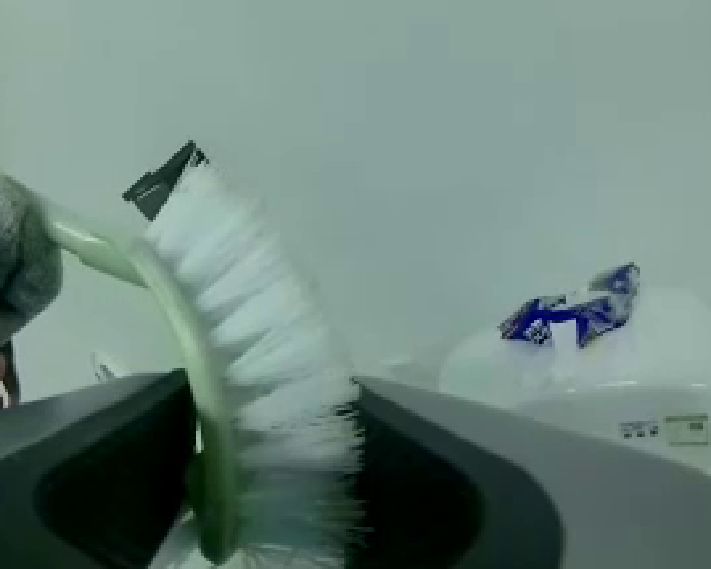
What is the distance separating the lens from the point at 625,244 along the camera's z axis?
1.999ft

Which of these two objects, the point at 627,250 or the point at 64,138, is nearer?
the point at 627,250

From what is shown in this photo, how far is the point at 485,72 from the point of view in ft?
1.551

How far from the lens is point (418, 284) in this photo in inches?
31.18

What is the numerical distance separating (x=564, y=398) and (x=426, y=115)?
0.401m

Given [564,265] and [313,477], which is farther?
[564,265]

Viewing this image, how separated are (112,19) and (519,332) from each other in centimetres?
81.9

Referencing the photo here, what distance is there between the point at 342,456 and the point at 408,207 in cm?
59.1

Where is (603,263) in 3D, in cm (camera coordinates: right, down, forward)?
(41.4, -1.8, 64.5)

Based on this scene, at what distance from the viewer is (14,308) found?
0.392 ft

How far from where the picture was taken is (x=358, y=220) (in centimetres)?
71.4

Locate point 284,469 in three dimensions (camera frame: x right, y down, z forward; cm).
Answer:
(-1.7, 5.0, 10.6)

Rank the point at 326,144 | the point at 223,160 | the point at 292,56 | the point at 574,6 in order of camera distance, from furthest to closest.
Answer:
the point at 223,160 → the point at 326,144 → the point at 292,56 → the point at 574,6

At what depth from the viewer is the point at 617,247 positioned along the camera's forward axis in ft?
2.024

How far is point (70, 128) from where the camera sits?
0.739 metres

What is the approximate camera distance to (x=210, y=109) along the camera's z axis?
61.3cm

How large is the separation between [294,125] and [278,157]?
7.6 centimetres

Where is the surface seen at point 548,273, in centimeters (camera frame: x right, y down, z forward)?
(33.4, -0.8, 69.2)

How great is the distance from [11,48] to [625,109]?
1.207 metres

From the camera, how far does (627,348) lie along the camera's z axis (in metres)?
0.444

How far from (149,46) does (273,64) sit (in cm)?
24.6

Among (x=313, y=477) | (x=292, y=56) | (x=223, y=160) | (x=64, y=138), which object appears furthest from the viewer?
(x=64, y=138)

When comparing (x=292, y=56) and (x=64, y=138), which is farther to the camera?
(x=64, y=138)
